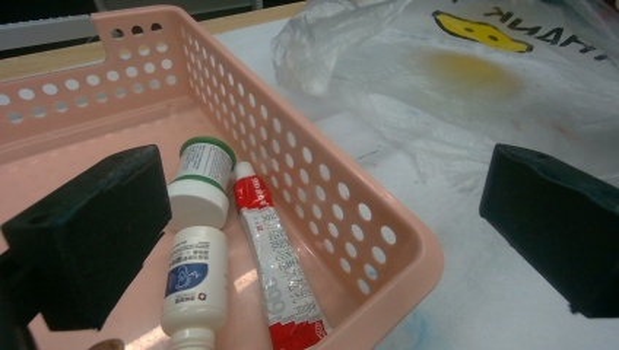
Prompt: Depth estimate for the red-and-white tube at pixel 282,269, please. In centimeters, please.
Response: It's about 18.2 cm away.

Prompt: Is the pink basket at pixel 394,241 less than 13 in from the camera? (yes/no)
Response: Yes.

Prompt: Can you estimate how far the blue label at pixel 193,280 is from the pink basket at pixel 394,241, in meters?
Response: Roughly 0.099 m.

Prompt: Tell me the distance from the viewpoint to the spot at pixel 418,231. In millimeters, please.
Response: Looks like 122 mm.

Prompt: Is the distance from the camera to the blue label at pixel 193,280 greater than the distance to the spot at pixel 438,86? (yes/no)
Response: No.

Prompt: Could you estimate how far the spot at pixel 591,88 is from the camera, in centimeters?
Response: Around 38.1 cm.

